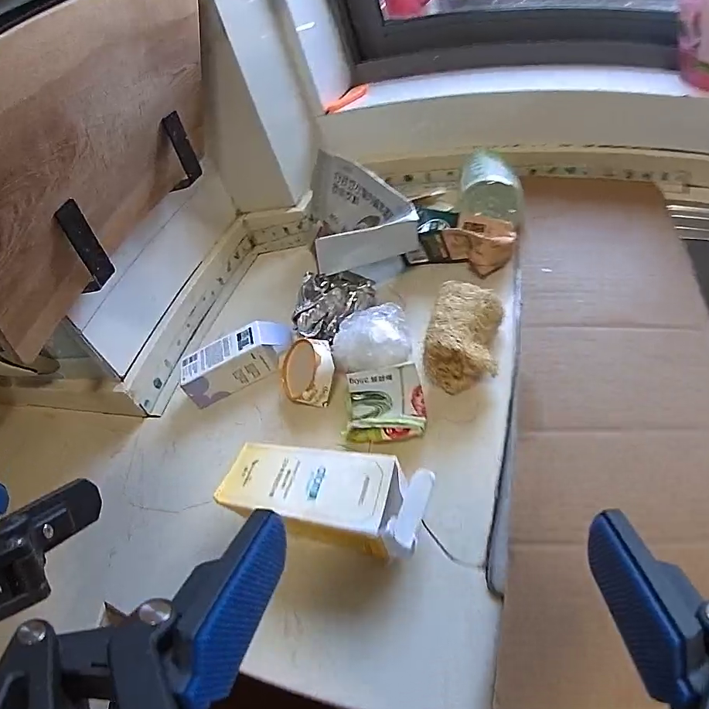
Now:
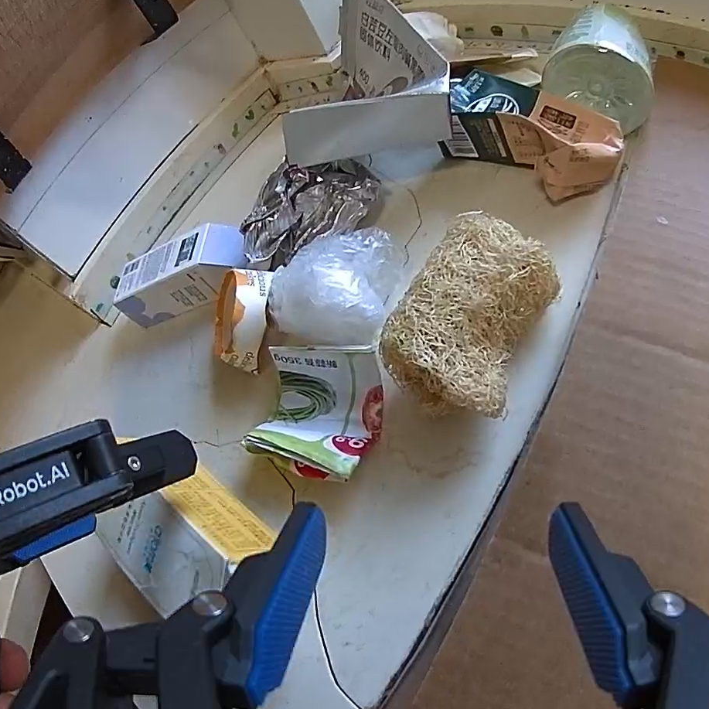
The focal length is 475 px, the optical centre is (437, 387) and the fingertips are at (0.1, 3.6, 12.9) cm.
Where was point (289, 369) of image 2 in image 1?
[358, 389]
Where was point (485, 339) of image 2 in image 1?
[477, 339]
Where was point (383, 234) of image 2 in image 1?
[395, 305]
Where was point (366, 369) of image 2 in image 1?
[409, 376]
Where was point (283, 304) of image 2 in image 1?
[351, 347]
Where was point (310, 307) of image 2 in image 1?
[372, 344]
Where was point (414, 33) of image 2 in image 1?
[378, 185]
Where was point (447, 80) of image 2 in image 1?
[414, 212]
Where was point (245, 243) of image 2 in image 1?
[295, 328]
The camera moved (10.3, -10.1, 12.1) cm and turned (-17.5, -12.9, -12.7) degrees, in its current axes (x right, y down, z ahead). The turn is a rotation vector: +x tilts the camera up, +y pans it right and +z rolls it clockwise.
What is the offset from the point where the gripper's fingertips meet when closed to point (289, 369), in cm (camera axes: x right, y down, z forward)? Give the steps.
In image 1: (358, 389)
Lens distortion: small
Without the rotation = (358, 389) rotated by (17.5, 12.9, 12.7) degrees = (483, 235)
Disparity in x = 483 - 289 = 194 px
Pixels from centre = 483 - 437 = 46 px
Depth = (focal length × move right - pixels from centre × move ahead) / disparity = (475 × 10.3 - 46 × 12.1) / 194 = (4892.5 - 556.6) / 194 = 4335.9 / 194 = 22.3 cm
Right of the camera ≈ -7.2 cm
Down from the camera ≈ -0.8 cm
Offset = (right, down, depth) - fingertips = (-7.2, -0.8, 22.3) - (0.1, 3.6, 12.9) = (-7.3, -4.4, 9.4) cm
Would the fingertips close on that exact spot? no
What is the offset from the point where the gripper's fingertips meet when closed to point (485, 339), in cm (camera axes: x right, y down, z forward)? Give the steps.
In image 1: (477, 339)
Lens distortion: small
Without the rotation = (477, 339) rotated by (17.5, 12.9, 12.7) degrees = (625, 201)
Disparity in x = 625 - 485 = 140 px
Pixels from centre = 625 - 437 = 188 px
Depth = (focal length × move right - pixels from centre × move ahead) / disparity = (475 × 10.3 - 188 × 12.1) / 140 = (4892.5 - 2274.8) / 140 = 2617.7 / 140 = 18.7 cm
Right of the camera = (x - centre x) × depth / focal length = (485 - 437) × 18.7 / 475 = 1.9 cm
Down from the camera = (y - centre y) × depth / focal length = (339 - 387) × 18.7 / 475 = -1.9 cm
Offset = (right, down, depth) - fingertips = (1.9, -1.9, 18.7) - (0.1, 3.6, 12.9) = (1.8, -5.5, 5.8) cm
Would the fingertips close on that exact spot? no
